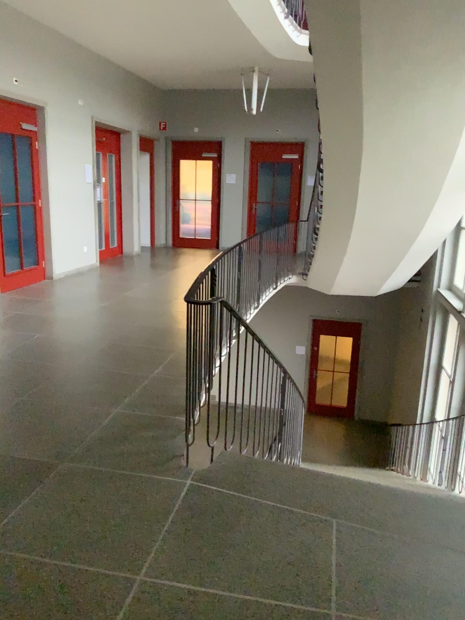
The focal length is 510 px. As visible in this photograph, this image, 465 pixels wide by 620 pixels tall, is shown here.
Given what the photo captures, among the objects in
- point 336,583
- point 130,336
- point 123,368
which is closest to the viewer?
point 336,583

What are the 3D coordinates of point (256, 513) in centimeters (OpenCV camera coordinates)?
(11, 96, 235)

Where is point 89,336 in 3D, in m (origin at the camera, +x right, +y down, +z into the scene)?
(-1.33, 0.31, 4.84)

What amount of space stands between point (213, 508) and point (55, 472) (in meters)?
0.84

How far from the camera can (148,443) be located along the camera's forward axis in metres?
2.94

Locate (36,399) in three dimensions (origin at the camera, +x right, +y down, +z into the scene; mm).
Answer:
(-1314, 649, 3465)

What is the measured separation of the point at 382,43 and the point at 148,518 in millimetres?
3212

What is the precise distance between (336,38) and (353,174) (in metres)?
1.36

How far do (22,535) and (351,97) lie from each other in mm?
3589

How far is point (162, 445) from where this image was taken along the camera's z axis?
2.92 metres

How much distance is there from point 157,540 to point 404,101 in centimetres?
344

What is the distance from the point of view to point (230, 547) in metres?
2.12

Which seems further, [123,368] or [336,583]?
[123,368]

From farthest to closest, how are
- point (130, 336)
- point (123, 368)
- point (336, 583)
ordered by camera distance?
point (130, 336) → point (123, 368) → point (336, 583)

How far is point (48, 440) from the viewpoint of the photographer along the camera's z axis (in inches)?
115

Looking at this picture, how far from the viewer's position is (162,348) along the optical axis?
4559 mm

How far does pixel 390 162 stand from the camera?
4.56m

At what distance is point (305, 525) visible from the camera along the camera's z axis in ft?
7.45

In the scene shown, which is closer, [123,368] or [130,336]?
[123,368]

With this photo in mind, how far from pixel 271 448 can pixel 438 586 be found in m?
2.08

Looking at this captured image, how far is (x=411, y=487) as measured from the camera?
8.63 feet

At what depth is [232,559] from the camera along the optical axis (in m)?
2.05
